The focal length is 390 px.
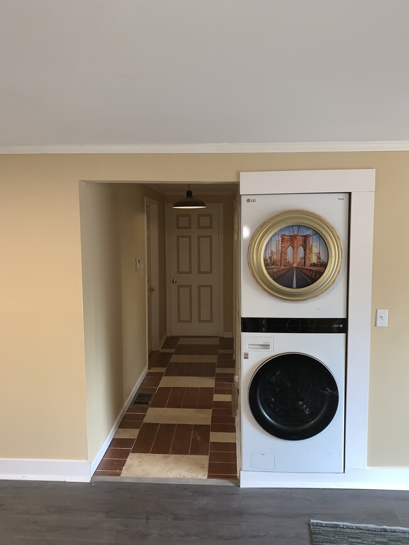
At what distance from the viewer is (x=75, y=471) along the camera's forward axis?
2723 millimetres

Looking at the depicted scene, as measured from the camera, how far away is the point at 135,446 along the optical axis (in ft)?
10.3

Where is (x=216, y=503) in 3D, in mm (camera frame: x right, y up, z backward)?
(78, -1469, -2498)

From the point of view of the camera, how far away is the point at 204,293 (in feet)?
20.4

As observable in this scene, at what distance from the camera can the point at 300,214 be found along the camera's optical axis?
245 centimetres

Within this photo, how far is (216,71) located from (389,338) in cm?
201

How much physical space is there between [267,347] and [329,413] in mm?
587

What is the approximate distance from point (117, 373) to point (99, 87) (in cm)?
258

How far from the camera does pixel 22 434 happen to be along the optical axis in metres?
2.72

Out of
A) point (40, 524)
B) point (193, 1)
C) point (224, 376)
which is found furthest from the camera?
point (224, 376)

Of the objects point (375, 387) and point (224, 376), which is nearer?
point (375, 387)

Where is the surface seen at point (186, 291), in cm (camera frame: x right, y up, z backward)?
(-28, -31, -622)

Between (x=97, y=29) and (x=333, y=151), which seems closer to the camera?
(x=97, y=29)

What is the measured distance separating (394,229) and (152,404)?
8.89ft

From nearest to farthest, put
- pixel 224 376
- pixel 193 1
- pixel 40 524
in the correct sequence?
pixel 193 1, pixel 40 524, pixel 224 376

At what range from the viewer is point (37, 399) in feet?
8.85

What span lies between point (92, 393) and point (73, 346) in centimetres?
41

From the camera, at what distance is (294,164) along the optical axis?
8.19 ft

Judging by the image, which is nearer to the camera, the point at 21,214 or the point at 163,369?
the point at 21,214

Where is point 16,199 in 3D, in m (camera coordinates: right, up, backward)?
(-1.23, 0.48, -2.58)

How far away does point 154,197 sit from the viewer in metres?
5.16

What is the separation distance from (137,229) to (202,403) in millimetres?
1908

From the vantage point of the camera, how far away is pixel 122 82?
1.44 meters
